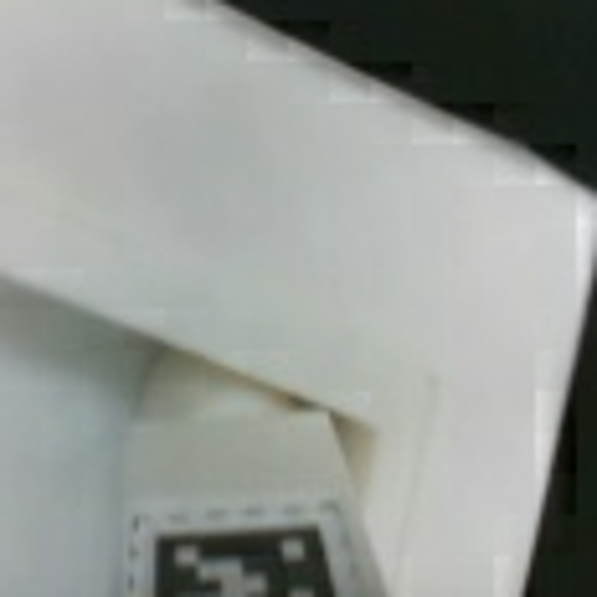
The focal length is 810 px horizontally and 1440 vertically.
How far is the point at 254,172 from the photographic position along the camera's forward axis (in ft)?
0.39

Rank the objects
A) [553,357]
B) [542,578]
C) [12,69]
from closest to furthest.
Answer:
[12,69]
[553,357]
[542,578]

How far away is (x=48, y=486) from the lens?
14.5 cm

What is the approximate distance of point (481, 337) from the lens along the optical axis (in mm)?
127

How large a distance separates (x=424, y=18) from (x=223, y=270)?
0.05 meters

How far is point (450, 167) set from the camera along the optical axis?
0.12m

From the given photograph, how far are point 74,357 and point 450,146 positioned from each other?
6.8cm

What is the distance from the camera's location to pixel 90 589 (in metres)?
0.15

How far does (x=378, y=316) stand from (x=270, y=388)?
0.057ft

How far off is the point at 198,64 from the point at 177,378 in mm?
32

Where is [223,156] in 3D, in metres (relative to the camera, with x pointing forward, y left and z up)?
(0.116, 0.011, 0.011)

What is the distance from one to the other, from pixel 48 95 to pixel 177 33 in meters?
0.02

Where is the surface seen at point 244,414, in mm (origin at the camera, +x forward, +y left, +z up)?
(123, 8, -10)

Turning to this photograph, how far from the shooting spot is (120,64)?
0.11 m

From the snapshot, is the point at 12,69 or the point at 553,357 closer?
the point at 12,69

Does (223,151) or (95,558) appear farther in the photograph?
(95,558)

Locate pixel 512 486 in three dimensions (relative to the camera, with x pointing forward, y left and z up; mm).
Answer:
(131, -33, -17)

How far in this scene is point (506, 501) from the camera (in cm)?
13.1

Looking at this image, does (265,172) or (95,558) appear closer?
(265,172)

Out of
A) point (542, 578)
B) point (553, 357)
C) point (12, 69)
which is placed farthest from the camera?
point (542, 578)

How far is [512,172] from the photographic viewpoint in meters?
0.12

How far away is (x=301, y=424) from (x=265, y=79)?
0.03 m

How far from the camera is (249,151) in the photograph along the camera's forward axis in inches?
4.59
